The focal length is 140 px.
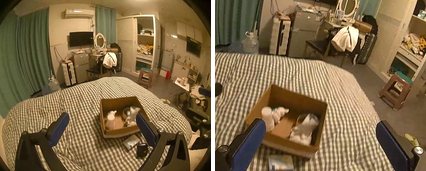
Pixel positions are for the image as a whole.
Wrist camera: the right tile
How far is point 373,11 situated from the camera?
8.113ft

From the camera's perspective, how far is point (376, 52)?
2646 millimetres

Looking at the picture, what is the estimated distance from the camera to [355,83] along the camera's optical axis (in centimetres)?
86.9

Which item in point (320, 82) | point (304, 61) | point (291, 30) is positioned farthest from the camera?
point (291, 30)

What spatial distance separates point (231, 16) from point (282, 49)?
113.7cm

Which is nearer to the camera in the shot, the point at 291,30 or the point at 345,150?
the point at 345,150

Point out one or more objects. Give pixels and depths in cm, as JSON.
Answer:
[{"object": "white toy", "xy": [280, 113], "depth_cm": 46.9}]

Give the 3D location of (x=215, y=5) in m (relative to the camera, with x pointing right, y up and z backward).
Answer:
(-1.742, 1.296, -1.448)

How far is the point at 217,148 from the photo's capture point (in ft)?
1.007

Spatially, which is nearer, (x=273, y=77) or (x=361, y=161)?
(x=361, y=161)

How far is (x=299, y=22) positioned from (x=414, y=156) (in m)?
2.151

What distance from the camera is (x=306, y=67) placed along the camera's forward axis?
2.592 feet

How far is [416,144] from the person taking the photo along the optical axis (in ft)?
4.238

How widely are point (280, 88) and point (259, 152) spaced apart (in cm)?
23.5

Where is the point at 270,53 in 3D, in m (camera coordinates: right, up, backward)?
(-0.793, 0.510, -2.048)

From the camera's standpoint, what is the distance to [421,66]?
1.727 m

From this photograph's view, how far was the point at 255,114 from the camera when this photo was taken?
1.297ft

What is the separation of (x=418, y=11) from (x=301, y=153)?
2811mm
